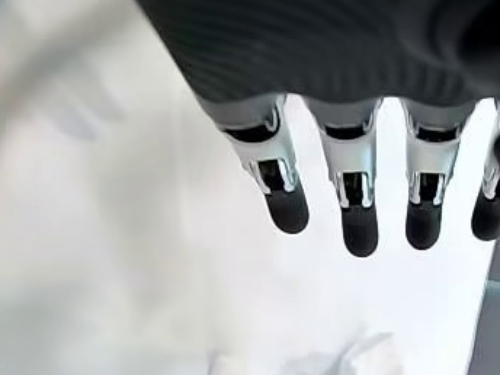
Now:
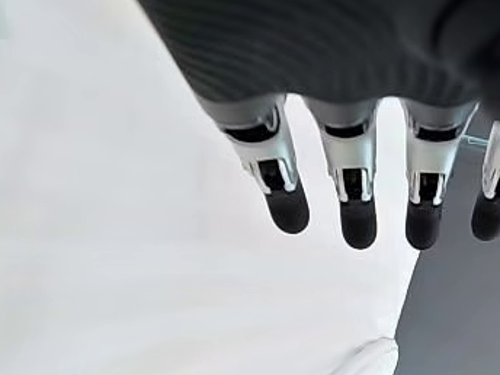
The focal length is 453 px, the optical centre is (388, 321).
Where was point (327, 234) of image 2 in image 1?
out of view
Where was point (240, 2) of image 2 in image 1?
on the gripper
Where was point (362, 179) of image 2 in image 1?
on the gripper
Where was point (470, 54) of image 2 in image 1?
on the gripper
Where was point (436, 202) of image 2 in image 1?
on the gripper
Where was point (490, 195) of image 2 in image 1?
on the gripper
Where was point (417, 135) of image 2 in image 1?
on the gripper
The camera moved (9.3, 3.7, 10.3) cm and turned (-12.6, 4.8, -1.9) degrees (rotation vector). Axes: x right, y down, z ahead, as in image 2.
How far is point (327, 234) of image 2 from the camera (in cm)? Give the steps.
Match in image 1: out of view, so can't triangulate
Estimated depth: about 48.6 cm
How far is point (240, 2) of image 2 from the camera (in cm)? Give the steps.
Match in image 1: it moves with the camera, so can't triangulate
Estimated depth: about 6.4 cm
